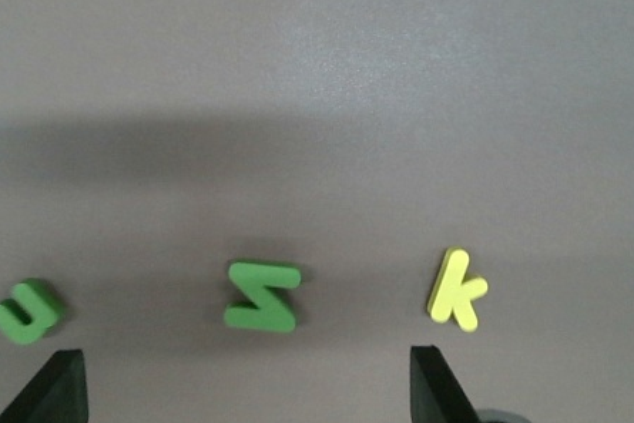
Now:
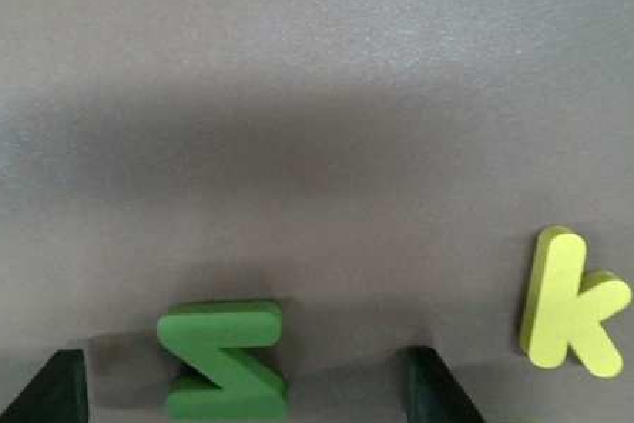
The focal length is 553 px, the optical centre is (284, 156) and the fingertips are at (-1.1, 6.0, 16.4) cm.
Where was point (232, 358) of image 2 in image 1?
[269, 292]
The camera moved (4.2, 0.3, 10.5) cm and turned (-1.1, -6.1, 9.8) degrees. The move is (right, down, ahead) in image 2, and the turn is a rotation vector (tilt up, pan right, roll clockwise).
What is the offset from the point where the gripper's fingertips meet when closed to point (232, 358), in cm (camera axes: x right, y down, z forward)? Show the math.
Match in image 1: (269, 292)
Lens distortion: small
With the camera's turn undone = (269, 292) rotated by (1.1, 6.1, -9.8) degrees = (350, 277)
Disparity in x = 350 - 232 = 118 px
Pixels from centre = 350 - 284 = 66 px
Depth = (focal length * move right - pixels from centre * move ahead) / disparity = (553 * 4.2 - 66 * 10.5) / 118 = (2322.6 - 693) / 118 = 1629.6 / 118 = 13.8 cm
Right of the camera = (x - centre x) * depth / focal length = (232 - 284) * 13.8 / 553 = -1.3 cm
Down from the camera = (y - centre y) * depth / focal length = (358 - 156) * 13.8 / 553 = 5.0 cm
Offset = (right, down, depth) - fingertips = (-1.3, 5.0, 13.8) - (-1.1, 6.0, 16.4) = (-0.2, -1.0, -2.6) cm
Would closing now pinch that exact spot? maybe
